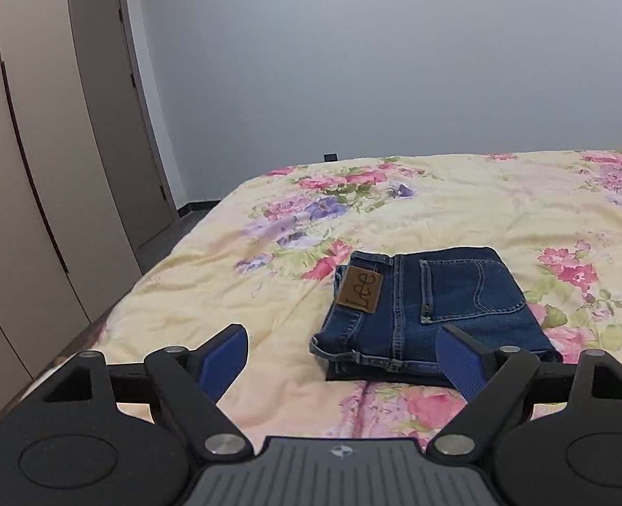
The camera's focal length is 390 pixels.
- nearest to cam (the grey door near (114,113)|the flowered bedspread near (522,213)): flowered bedspread
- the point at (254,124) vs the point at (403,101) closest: point at (403,101)
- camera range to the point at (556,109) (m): 1.69
